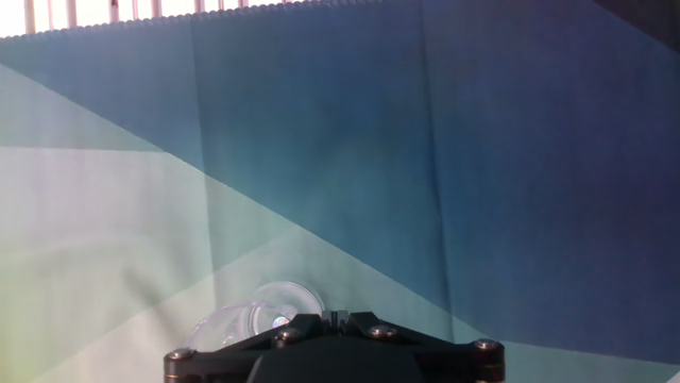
Q1. How far away does the spot at (x=58, y=37) sit from the point where this was shot (millimeters)?
A1. 440

Q2. What depth would a depth sensor at the camera report for the spot at (x=536, y=221) (millimeters)?
A2. 416

Q3. Say how far the spot at (x=587, y=260) is from the spot at (x=121, y=355). I need it in millimeters.
A3. 416

Q4. Find out if the spot at (x=587, y=260) is farther than 200 mm from the camera
Yes or no?
A4. yes

